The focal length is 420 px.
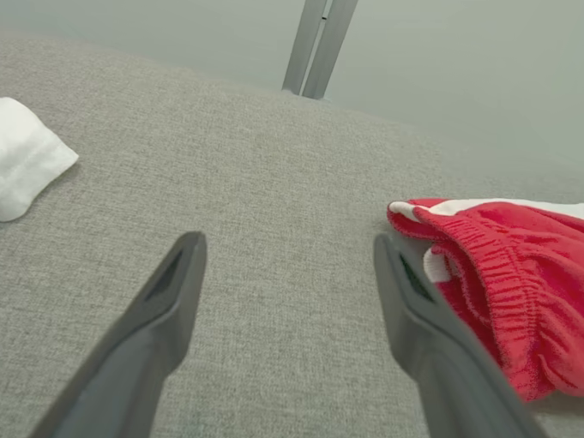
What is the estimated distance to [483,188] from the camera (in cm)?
33.5

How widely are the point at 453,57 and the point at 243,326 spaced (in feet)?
2.260

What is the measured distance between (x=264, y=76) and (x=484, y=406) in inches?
27.71

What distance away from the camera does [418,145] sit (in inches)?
14.50

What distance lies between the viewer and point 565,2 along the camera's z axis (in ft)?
2.189

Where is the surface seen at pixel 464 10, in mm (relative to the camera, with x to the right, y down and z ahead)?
(272, -329, 665)

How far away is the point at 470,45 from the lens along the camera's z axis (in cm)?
70.1

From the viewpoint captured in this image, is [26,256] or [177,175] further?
[177,175]

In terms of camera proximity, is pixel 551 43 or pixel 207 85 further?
pixel 551 43

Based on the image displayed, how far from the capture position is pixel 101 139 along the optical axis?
24.5 centimetres

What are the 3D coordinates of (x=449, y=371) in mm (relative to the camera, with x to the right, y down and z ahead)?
(27, 26, 71)

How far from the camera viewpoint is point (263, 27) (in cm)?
65.9

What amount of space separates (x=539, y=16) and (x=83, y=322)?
0.798 meters

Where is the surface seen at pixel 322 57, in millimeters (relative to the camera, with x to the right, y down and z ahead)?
(50, -269, 699)

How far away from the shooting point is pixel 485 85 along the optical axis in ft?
2.455

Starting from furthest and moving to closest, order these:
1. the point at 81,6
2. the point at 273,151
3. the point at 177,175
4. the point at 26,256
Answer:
the point at 81,6
the point at 273,151
the point at 177,175
the point at 26,256

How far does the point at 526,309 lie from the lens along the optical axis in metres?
0.183

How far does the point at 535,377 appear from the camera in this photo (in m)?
0.182

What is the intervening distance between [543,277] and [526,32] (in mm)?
656

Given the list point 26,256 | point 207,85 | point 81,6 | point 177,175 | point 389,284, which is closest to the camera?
point 389,284

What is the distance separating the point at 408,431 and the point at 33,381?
141 mm

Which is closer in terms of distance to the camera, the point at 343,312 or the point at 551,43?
the point at 343,312

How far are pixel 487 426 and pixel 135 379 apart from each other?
0.055 meters
